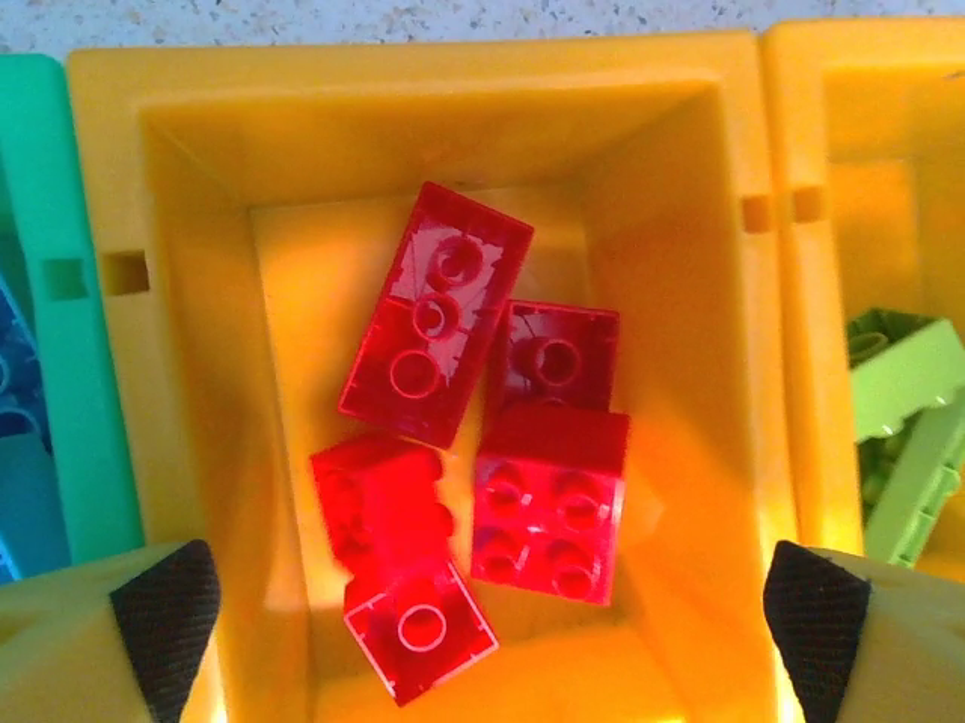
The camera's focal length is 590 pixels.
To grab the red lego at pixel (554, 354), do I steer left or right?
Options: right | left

right

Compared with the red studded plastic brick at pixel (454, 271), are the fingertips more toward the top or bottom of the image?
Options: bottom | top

bottom

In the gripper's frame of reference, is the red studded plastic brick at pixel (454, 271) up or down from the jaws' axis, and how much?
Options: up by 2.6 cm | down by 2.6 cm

up by 2.6 cm

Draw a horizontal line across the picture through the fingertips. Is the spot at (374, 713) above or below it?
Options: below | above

below

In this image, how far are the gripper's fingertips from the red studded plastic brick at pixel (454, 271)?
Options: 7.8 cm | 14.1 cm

7.8 cm

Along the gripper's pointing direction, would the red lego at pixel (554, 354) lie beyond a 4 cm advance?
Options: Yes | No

Yes

